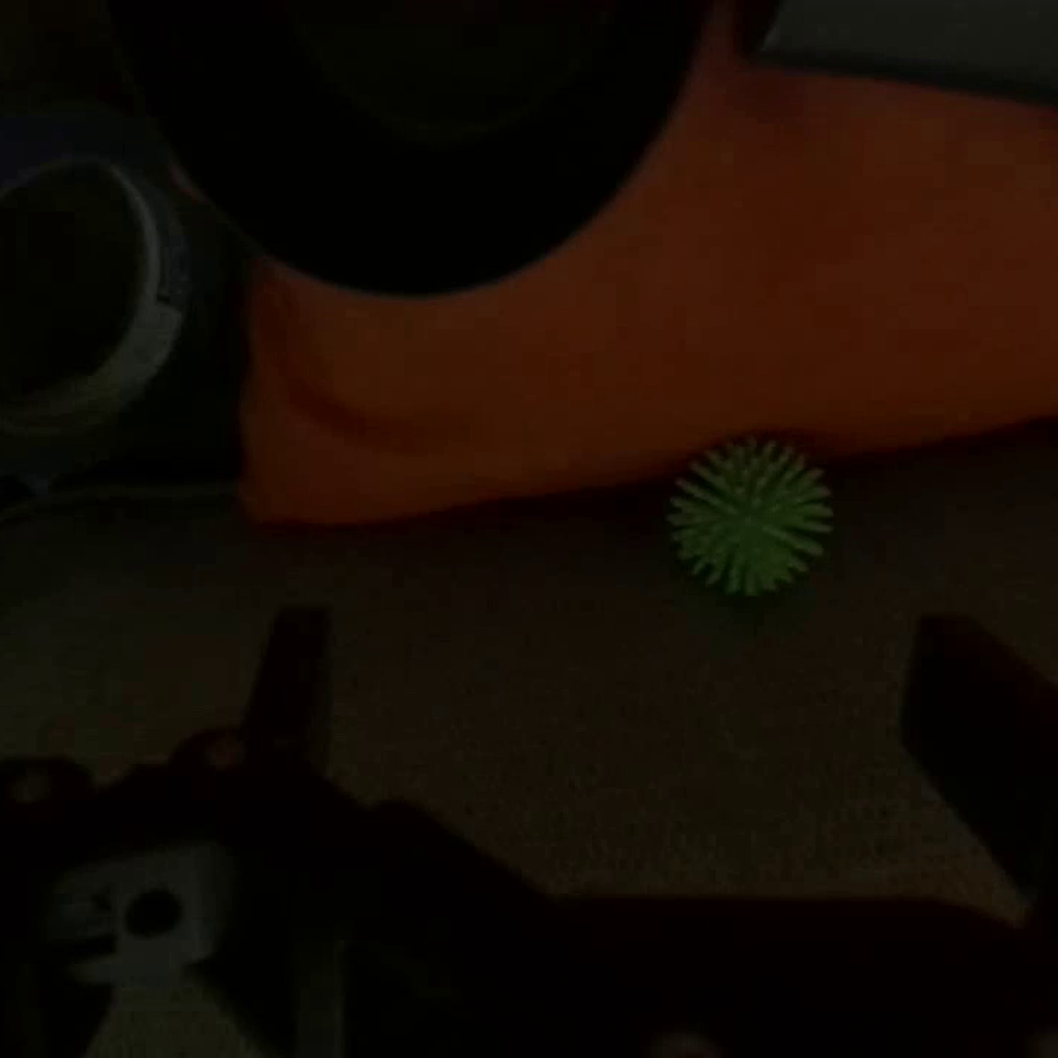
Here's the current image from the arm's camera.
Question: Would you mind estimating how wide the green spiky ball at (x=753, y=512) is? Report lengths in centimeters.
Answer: 3.8 centimeters

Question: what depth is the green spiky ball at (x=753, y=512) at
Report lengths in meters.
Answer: 0.257 meters

